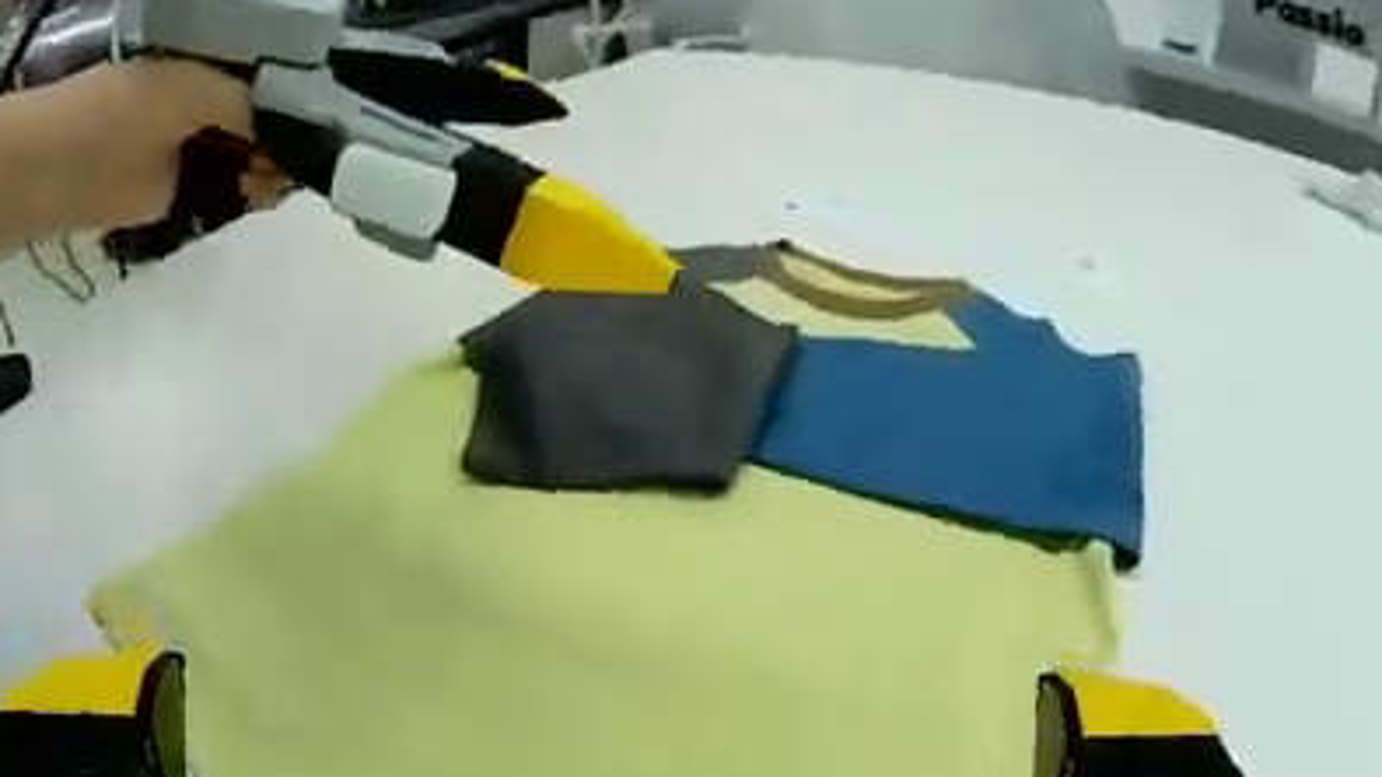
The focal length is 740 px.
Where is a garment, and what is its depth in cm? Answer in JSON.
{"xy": [607, 386], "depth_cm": 36.1}
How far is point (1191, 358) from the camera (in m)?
0.332
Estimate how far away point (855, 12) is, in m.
2.415
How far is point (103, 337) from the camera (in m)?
0.483
